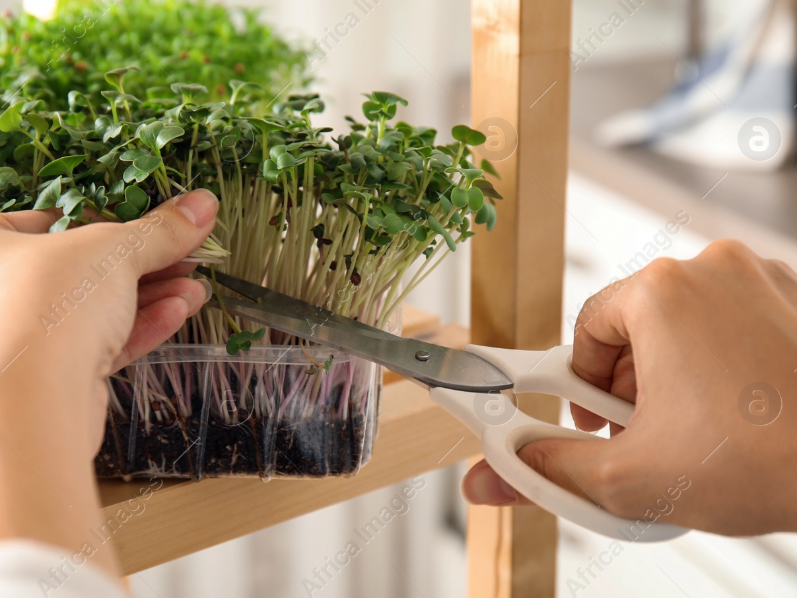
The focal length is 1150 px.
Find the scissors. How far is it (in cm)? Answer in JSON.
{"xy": [467, 392], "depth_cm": 39.3}
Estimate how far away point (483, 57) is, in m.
0.462
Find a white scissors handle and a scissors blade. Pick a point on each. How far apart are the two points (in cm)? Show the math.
White scissors handle: pixel (527, 430), depth ≈ 38.4 cm
Scissors blade: pixel (363, 339), depth ≈ 40.3 cm
Difference across the image ≈ 6.3 cm
Depth difference = 40.3 - 38.4 = 1.9 cm
Total distance = sqrt(difference across the image^2 + depth difference^2) = sqrt(6.3^2 + 1.9^2) = 6.6 cm
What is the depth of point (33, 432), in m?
0.300
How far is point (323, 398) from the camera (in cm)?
42.2
